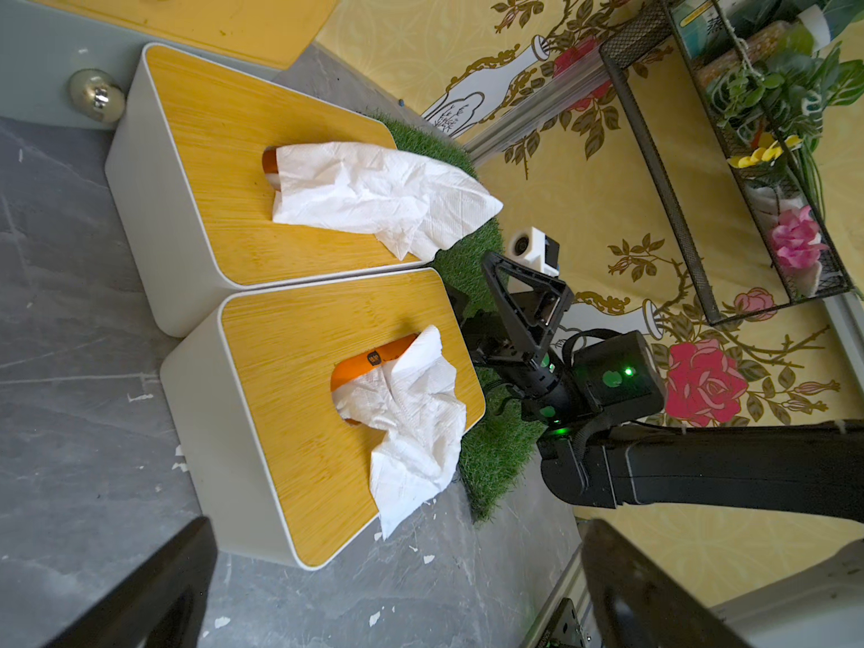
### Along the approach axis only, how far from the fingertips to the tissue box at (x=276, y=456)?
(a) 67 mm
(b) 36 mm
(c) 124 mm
a

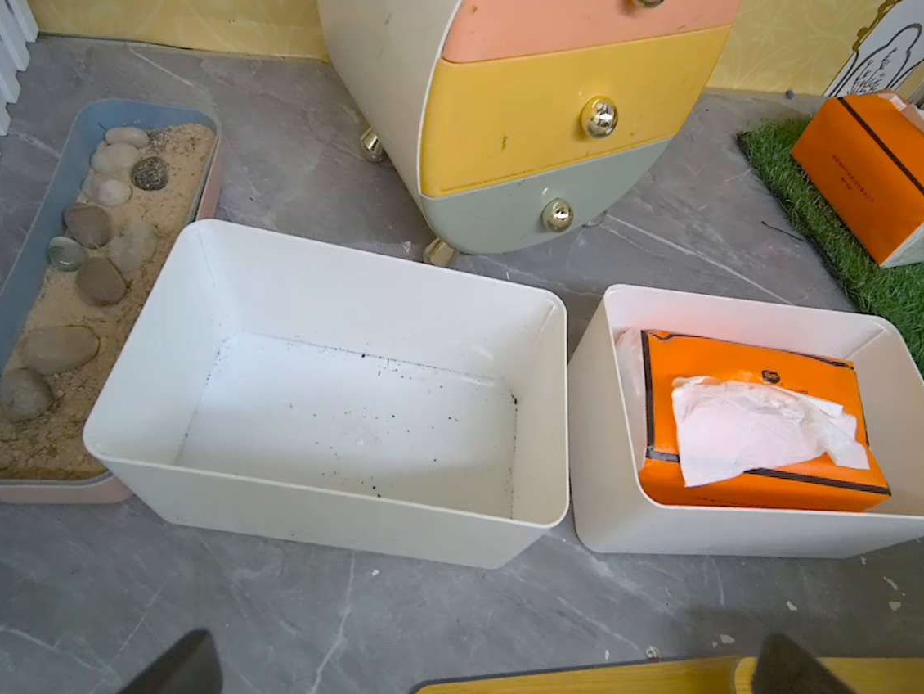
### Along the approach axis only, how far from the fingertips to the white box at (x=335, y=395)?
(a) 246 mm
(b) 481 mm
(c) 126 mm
a

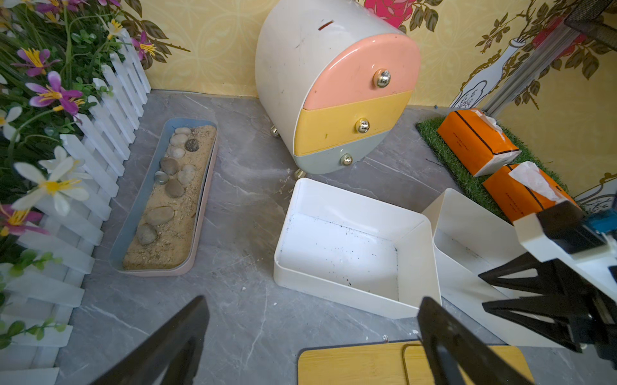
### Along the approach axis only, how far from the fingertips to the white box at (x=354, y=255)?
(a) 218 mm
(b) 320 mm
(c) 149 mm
a

